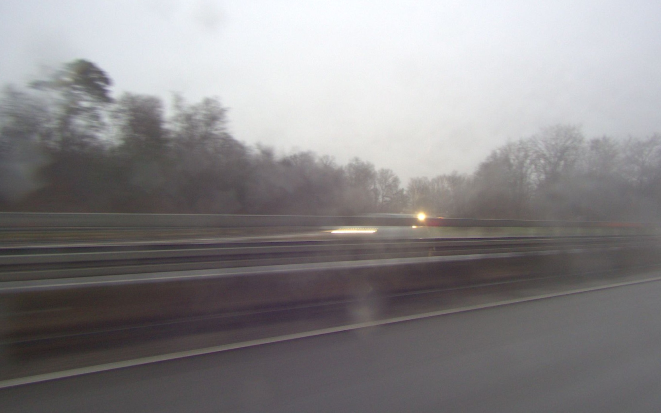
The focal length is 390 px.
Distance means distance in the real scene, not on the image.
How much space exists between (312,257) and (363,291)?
1.08 m

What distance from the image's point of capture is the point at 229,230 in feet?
21.1

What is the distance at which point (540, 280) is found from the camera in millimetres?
9437

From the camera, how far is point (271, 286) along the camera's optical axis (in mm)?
6636

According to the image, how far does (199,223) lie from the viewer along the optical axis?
20.2 ft

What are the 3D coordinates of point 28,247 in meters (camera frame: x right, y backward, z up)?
(-4.26, -5.36, -0.56)

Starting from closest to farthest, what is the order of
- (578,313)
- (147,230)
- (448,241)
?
(147,230) → (578,313) → (448,241)

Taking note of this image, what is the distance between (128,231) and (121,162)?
31.4 meters

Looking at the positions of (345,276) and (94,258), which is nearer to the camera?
(94,258)

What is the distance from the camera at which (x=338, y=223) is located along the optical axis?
7552 millimetres

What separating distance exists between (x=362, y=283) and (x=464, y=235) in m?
4.55

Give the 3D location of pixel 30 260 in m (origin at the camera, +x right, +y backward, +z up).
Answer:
(-3.78, -4.79, -0.65)

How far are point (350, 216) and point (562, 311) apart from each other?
12.8 feet

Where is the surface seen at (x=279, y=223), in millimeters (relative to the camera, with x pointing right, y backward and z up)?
(-900, -6839, -284)

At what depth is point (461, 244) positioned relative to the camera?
9.24 metres

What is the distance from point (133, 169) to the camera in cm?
3318

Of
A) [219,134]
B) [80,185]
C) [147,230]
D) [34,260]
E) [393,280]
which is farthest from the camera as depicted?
[219,134]

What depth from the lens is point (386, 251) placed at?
7.98 m

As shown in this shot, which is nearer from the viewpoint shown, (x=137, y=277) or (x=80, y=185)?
(x=80, y=185)

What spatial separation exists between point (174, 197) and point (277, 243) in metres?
2.14

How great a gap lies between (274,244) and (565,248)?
9.98m

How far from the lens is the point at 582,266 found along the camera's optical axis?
10798 mm

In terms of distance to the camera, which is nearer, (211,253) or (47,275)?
(47,275)
